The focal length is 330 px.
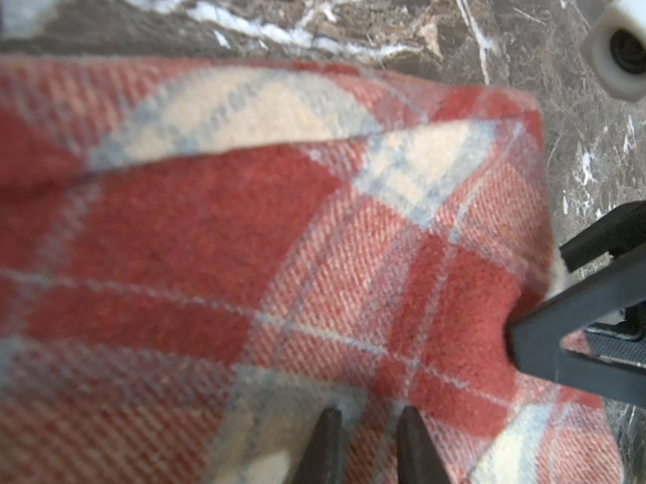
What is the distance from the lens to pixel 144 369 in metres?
0.075

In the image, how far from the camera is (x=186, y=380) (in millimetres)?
78

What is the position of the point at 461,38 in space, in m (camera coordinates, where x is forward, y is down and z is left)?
(0.156, -0.095, -0.070)

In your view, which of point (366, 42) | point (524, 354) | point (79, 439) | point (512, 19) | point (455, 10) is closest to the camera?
point (79, 439)

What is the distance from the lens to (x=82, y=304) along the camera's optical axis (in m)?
0.072

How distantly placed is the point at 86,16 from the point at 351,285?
0.091 metres

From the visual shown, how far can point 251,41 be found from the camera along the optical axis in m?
0.106

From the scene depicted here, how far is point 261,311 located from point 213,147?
1.57 inches

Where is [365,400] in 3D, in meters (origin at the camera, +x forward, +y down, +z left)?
(0.095, 0.043, -0.013)

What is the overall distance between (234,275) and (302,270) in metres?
0.018

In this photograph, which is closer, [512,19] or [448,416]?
[448,416]

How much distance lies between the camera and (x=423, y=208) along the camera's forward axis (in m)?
0.118

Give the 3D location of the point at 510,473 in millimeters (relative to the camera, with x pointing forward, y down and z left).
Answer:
(116, 83, -71)

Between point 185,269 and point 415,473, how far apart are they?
6.6 cm

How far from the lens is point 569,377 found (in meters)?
0.093

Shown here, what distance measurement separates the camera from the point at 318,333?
0.302 ft

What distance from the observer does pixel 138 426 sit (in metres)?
0.074

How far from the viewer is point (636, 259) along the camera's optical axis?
0.083m

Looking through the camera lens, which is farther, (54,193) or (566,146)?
(566,146)

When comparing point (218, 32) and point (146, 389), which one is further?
point (218, 32)

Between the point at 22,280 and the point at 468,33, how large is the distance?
190 millimetres

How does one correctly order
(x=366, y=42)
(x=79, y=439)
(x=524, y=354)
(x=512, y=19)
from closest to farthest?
(x=79, y=439) → (x=524, y=354) → (x=366, y=42) → (x=512, y=19)
